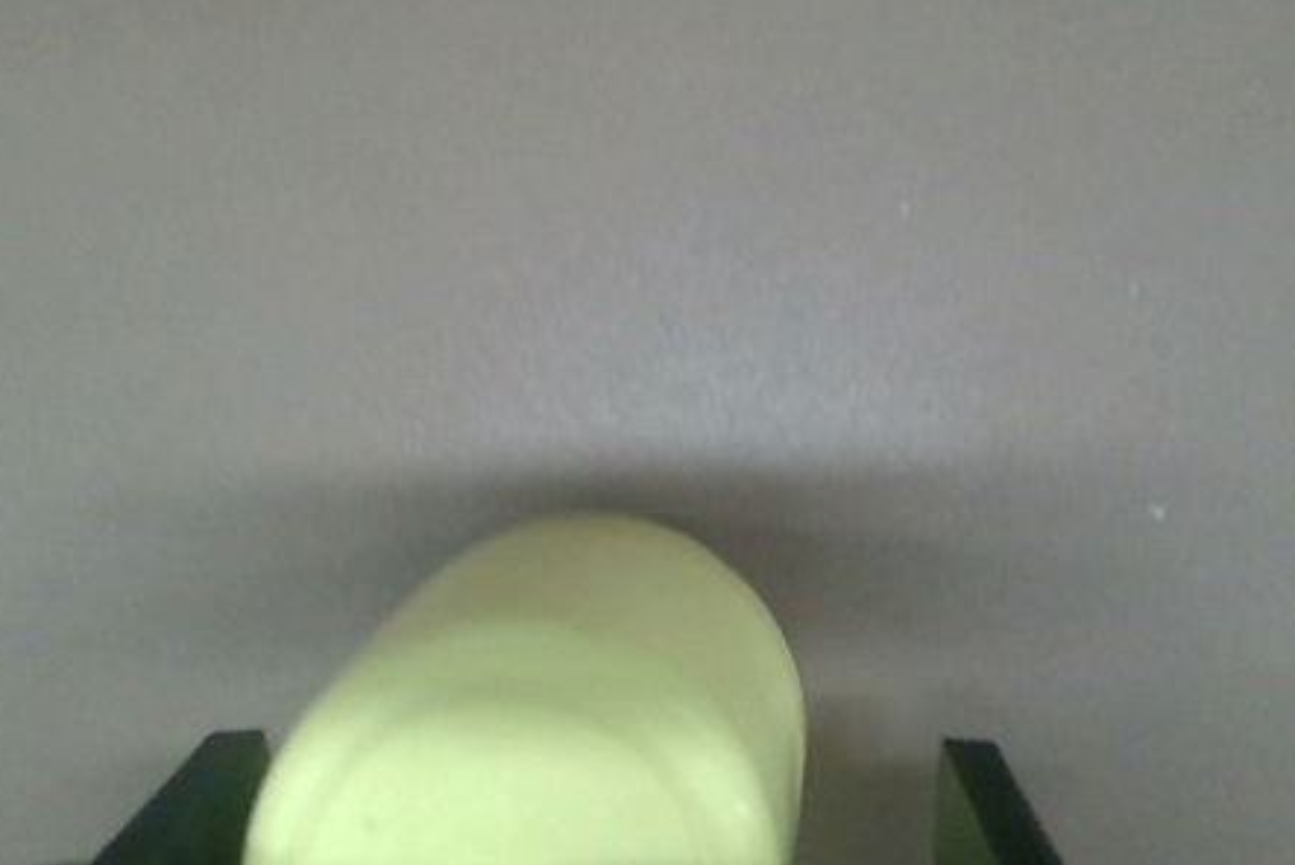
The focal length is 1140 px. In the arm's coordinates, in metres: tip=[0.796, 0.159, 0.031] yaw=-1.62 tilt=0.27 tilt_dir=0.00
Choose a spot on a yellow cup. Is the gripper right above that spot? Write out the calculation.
Yellow cup: at (522, 831)
Where the gripper would land: (615, 766)
Offset right in the image ≈ -0.006 m
Offset up in the image ≈ 0.003 m
Image right, in the arm's axes = (cos(yaw), sin(yaw)) = (cos(-1.62), sin(-1.62)) = (-0.049, -0.999)
Image up, in the arm's axes = (-sin(yaw), cos(yaw)) = (0.999, -0.049)
Move = offset right × image right + offset up × image up = -0.006 × (-0.049, -0.999) + 0.003 × (0.999, -0.049) = (0.003, 0.006) m
Target = tip + move = (0.796, 0.159) + (0.003, 0.006) = (0.799, 0.165) m
Length of the move = √(0.003² + 0.006²) = 0.007 m
Lined up (within 0.02 m)? 0.007 < 0.02, so yes
